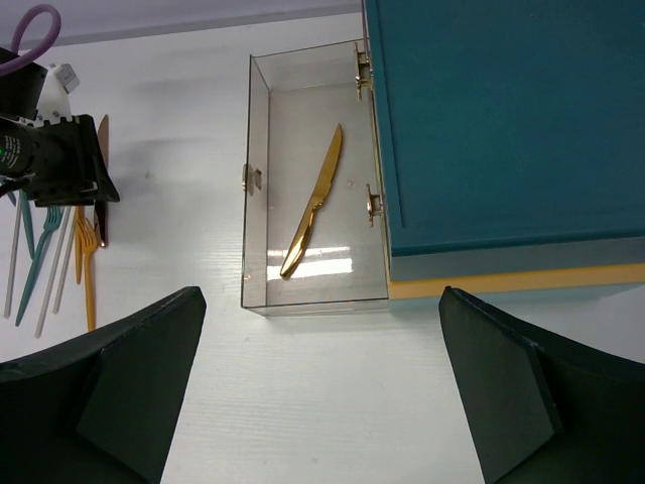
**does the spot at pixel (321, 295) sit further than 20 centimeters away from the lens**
yes

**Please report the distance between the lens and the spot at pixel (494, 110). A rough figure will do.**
25 centimeters

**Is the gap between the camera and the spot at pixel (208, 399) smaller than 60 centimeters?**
yes

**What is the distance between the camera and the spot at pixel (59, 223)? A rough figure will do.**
55 centimeters

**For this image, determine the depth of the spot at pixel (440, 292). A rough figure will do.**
35 centimeters

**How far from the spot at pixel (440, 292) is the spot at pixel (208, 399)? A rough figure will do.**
28 centimeters

